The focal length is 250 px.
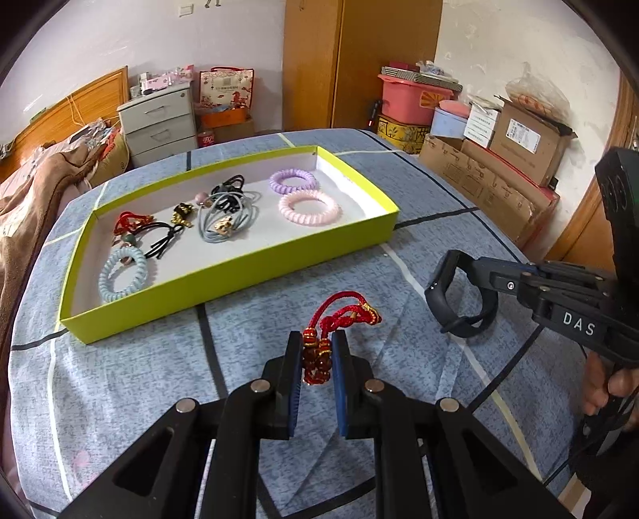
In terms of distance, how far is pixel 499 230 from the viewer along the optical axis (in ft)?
0.802

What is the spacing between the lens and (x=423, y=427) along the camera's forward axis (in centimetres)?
6.3

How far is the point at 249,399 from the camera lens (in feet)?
0.224

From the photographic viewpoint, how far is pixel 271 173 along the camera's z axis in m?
0.264

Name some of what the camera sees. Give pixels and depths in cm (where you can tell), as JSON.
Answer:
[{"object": "purple coil tie", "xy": [292, 180]}, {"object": "pink coil tie", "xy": [308, 207]}, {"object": "pale blue coil tie", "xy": [123, 276]}, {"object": "lime-green tray", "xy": [224, 276], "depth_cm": 14.7}]

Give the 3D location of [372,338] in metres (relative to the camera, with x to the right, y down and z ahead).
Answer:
(0.036, 0.040, 0.150)

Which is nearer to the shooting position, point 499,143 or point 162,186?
point 162,186

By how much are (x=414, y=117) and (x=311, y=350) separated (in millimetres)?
1104

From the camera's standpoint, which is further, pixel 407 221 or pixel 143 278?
pixel 407 221

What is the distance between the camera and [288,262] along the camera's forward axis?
16.6 cm

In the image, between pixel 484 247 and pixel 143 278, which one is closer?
pixel 143 278

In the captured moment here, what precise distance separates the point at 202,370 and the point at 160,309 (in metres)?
0.050

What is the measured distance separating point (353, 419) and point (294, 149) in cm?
27.3

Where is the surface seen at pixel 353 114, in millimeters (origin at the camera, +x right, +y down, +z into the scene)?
(172, -734, 943)

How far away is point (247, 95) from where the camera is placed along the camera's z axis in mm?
1200

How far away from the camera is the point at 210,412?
67 millimetres

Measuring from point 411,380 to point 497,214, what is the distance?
607 mm

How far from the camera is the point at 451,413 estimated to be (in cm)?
5.9
